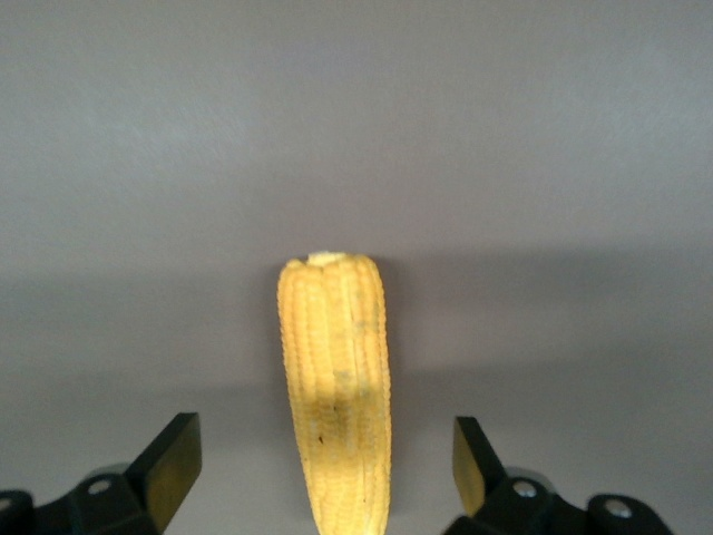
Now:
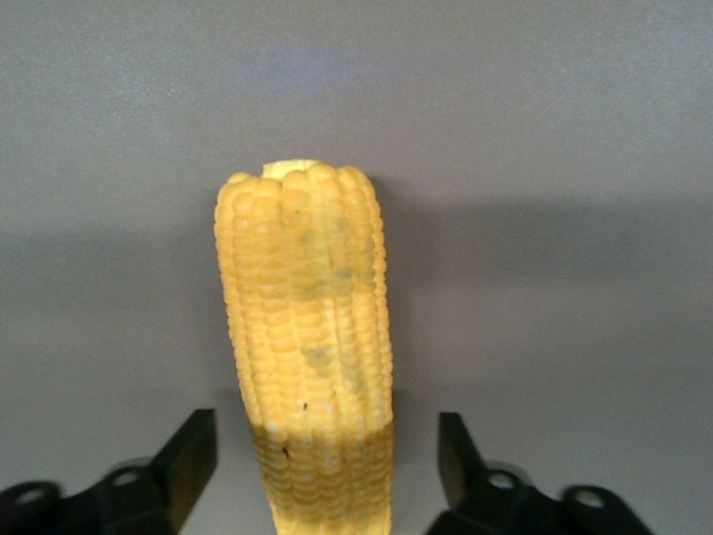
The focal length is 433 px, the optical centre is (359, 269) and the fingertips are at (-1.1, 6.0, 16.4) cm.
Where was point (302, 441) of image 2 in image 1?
[332, 432]
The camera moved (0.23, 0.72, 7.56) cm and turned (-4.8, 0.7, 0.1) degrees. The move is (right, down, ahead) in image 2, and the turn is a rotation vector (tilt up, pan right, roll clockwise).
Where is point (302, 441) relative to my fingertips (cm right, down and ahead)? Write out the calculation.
In image 1: (332, 432)
Lens distortion: small
With the camera's turn undone = (332, 432) rotated by (4.8, -0.7, -0.1) degrees = (328, 392)
Parallax in y = 392 - 441 = -49 px
Pixels from centre = 392 - 269 = 123 px
Depth = (focal length * move down - pixels from centre * move ahead) / parallax = (433 * 0.72 - 123 * 7.56) / (-49) = (311.76 - 929.88) / (-49) = -618.12 / (-49) = 12.6 cm
Right of the camera = (x - centre x) * depth / focal length = (302 - 359) * 12.6 / 433 = -1.7 cm
Down from the camera = (y - centre y) * depth / focal length = (441 - 269) * 12.6 / 433 = 5.0 cm
Offset = (right, down, depth) - fingertips = (-1.7, 5.0, 12.6) - (-1.1, 6.0, 16.4) = (-0.6, -1.0, -3.8) cm
Between the fingers? maybe
